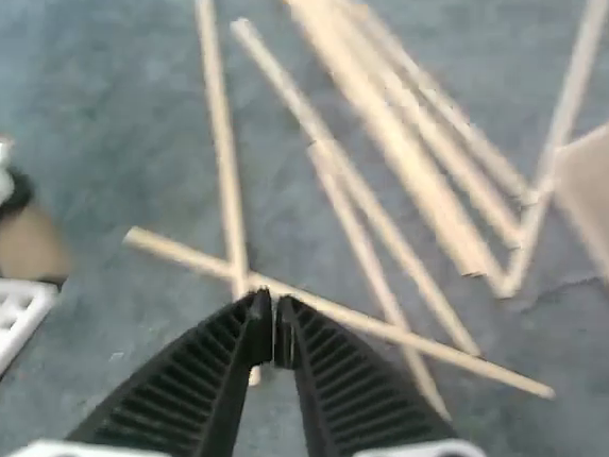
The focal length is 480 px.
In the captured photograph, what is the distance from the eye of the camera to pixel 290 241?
22.0cm

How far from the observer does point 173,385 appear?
0.10 m

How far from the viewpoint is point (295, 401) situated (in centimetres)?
20.7

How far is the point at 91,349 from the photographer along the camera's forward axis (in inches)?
8.03

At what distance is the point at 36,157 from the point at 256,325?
0.16 metres

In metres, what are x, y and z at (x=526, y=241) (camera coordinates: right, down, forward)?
(0.104, 0.006, 0.229)

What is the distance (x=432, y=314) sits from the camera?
0.22m

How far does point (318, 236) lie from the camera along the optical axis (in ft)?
0.73

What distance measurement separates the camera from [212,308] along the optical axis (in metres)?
0.21

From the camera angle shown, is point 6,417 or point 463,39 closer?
point 6,417

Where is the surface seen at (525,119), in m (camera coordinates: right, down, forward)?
(0.110, -0.054, 0.242)

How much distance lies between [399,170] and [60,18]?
0.19m

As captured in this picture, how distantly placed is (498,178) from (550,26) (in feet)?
0.31

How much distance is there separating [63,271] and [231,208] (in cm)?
7.8

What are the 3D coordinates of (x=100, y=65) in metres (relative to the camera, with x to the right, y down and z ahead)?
(-0.100, -0.080, 0.235)

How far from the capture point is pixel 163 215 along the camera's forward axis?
21.9cm

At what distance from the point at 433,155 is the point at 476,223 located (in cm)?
3.8

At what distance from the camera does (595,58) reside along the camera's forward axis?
256mm

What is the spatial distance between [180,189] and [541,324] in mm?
176
